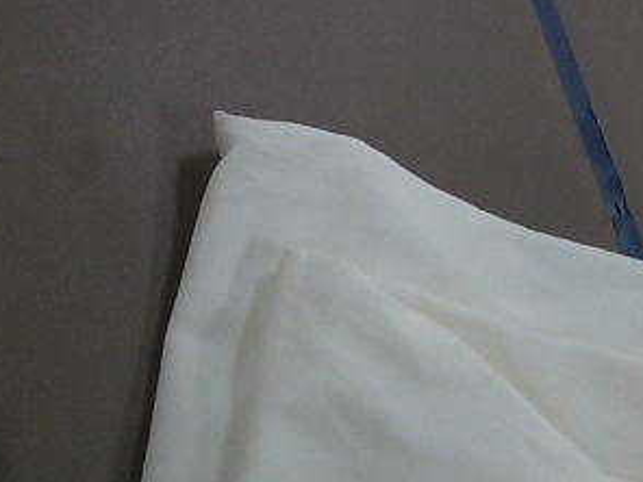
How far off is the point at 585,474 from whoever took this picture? 10.8 inches
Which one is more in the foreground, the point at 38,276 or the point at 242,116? The point at 38,276
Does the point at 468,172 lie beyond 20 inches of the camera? No
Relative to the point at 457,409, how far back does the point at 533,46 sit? 3.4 inches
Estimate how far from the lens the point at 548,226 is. 12.8 inches
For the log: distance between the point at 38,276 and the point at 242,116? 3.0 inches
